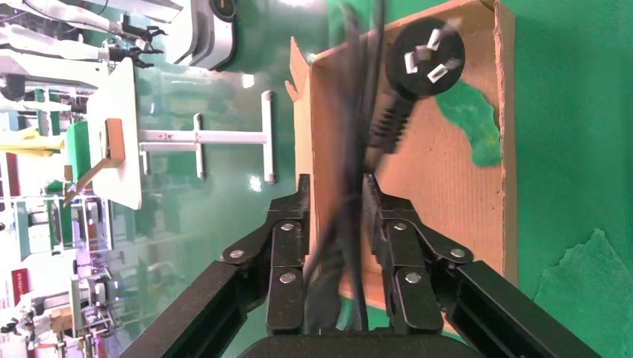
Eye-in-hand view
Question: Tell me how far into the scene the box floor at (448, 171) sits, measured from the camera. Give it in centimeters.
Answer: 28.0

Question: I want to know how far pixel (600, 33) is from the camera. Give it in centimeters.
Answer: 20.4

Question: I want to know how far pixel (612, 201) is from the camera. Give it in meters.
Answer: 0.204

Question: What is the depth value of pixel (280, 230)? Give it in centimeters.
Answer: 11.8

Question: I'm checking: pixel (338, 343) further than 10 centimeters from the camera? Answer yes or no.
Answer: no

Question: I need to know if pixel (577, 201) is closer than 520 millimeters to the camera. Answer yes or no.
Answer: yes

